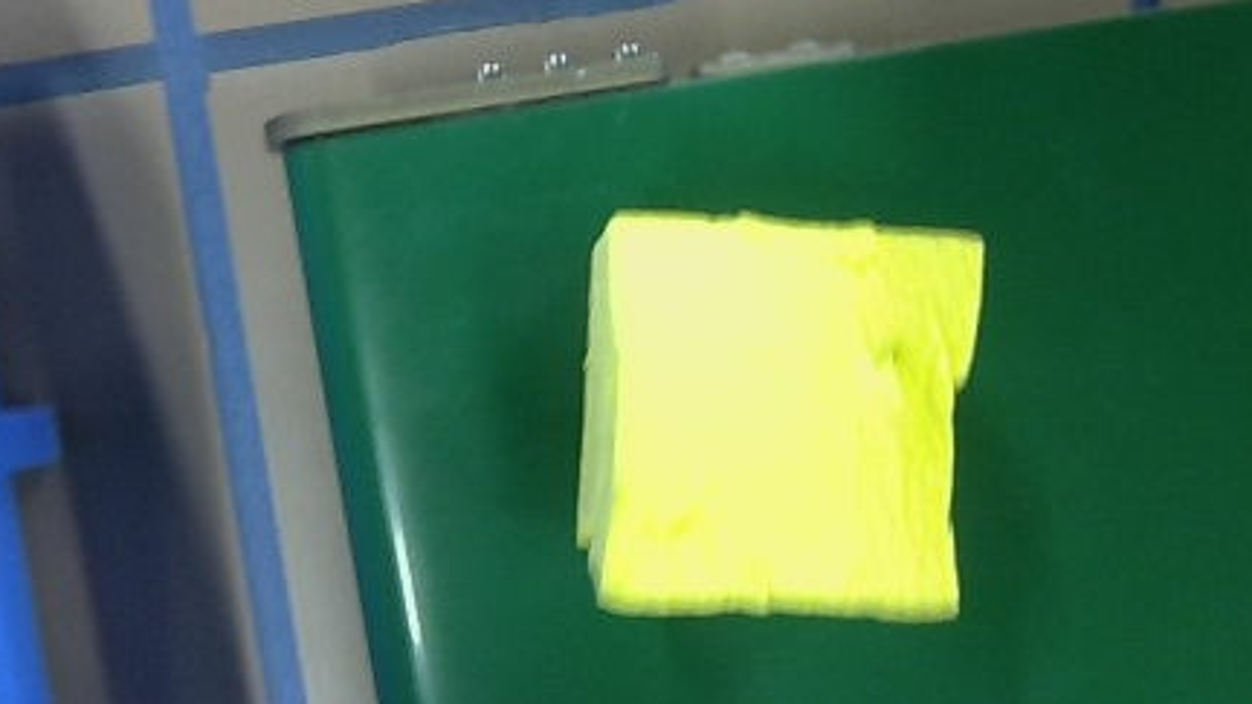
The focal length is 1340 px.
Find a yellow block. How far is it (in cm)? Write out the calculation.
Position in the image: (778, 363)
Opposite edges: (587, 408), (951, 429)
Apparent size = √((951 - 587)² + (429 - 408)²) = 365 px
Physical size ≈ 6.9 cm
Distance = focal length × physical size / apparent size = 1340 × 6.9 / 365 = 25.3 cm
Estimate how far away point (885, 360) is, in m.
0.247
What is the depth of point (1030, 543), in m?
0.271
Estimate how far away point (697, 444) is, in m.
0.242
